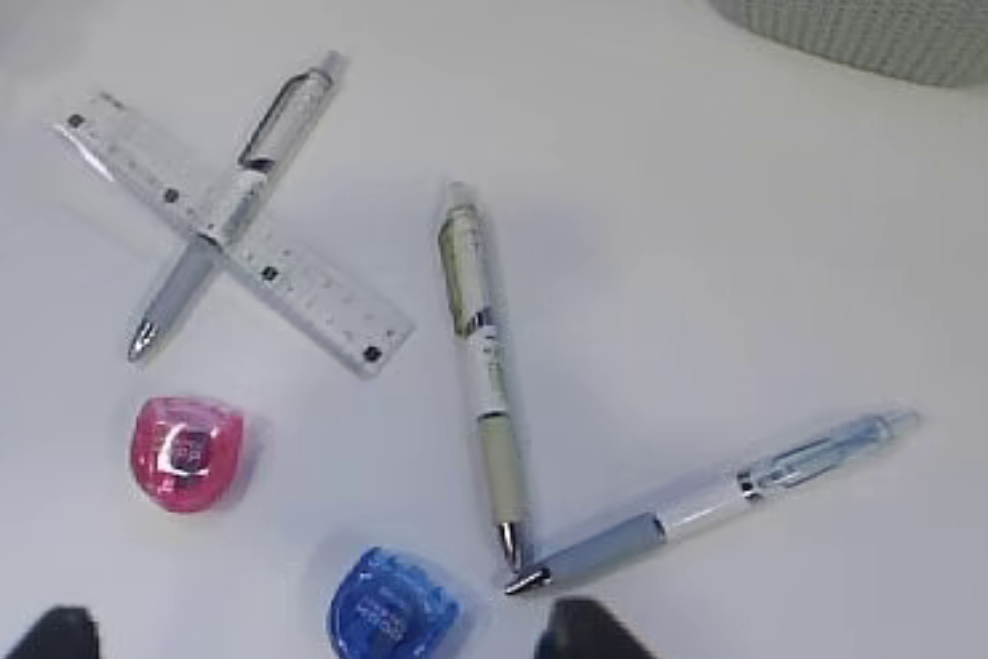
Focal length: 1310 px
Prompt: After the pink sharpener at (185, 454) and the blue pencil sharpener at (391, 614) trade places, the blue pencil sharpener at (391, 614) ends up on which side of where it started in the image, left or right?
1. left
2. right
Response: 1

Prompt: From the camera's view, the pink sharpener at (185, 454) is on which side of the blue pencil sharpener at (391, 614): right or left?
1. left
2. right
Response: 1

